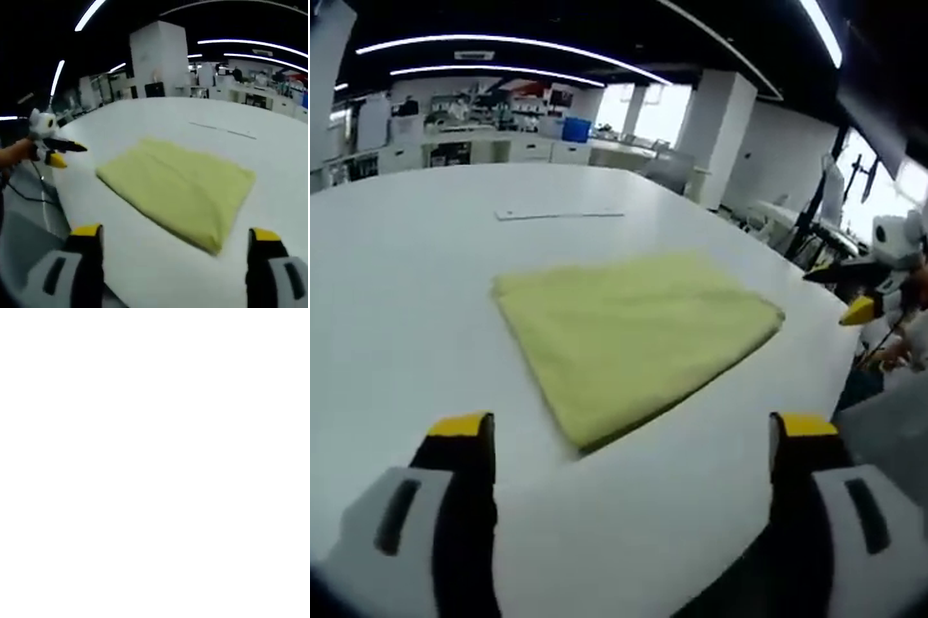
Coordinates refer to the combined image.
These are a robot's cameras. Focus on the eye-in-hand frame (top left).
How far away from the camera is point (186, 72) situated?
226.1 cm

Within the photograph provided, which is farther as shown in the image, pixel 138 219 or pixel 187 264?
pixel 138 219

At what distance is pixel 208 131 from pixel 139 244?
430 mm

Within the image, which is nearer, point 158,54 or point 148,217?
point 148,217

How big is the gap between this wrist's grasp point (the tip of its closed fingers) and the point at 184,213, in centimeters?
10.3

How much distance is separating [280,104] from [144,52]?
2954 millimetres

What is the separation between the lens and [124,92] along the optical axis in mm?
4899

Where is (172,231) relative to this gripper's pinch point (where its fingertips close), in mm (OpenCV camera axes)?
(-3, 59, 72)

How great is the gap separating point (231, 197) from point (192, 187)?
8.2cm

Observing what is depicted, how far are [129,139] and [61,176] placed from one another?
314 mm

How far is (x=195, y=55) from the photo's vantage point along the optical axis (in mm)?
4449

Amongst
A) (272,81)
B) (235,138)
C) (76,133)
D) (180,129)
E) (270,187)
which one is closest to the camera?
(270,187)

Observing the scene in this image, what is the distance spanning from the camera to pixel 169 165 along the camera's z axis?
333 mm

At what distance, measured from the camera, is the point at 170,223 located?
20.4cm

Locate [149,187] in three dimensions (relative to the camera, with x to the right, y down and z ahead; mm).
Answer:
(-10, 72, 286)

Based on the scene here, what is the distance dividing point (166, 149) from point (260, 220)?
306mm

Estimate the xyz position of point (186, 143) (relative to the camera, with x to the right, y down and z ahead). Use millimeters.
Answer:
(104, -34, 418)

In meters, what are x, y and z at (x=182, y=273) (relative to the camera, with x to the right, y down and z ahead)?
(0.031, 0.163, 0.128)

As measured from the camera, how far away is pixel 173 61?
2.502 metres

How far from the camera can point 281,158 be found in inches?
10.26

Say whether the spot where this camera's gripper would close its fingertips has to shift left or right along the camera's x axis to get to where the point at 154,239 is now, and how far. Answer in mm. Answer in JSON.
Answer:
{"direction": "left", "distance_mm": 33}

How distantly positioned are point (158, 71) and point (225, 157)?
9.267 ft

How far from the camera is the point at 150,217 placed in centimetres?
22.4

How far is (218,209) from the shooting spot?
0.654ft

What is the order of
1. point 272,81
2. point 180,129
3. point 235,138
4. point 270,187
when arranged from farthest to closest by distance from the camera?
point 272,81 → point 180,129 → point 235,138 → point 270,187

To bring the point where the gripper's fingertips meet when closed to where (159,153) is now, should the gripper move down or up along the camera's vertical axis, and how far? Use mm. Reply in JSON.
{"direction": "up", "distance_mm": 67}

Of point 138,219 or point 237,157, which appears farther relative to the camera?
point 237,157
